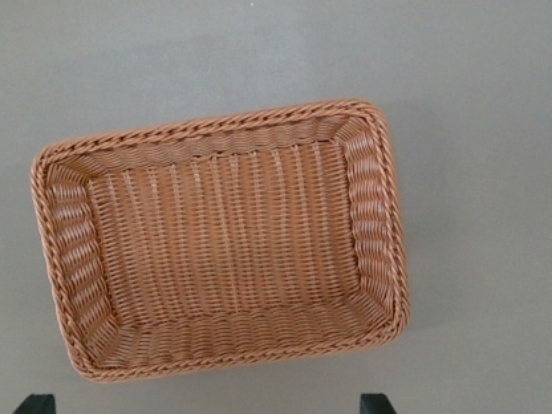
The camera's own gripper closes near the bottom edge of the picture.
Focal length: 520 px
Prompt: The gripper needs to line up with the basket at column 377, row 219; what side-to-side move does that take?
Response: 14.5 cm to the right

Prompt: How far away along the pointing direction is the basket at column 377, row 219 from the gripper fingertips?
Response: Approximately 35.1 cm

